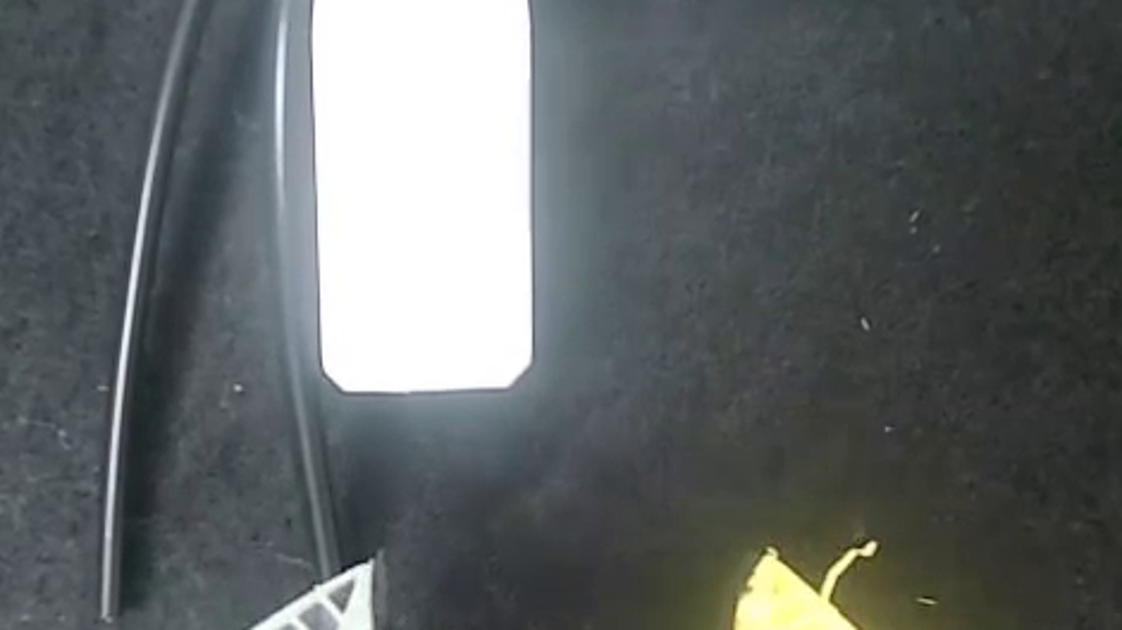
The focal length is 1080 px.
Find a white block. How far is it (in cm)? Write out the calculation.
Pixel: (423, 139)
Endpoints: (313, 140), (531, 140)
Apparent size = 531 − 313 = 218 px
Actual size ≈ 2.1 cm
Distance from the camera = focal length × actual size / apparent size = 1080 × 2.1 / 218 = 10.4 cm
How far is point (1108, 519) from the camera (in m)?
0.14
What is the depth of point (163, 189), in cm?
12.8
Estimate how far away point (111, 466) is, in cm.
13.3
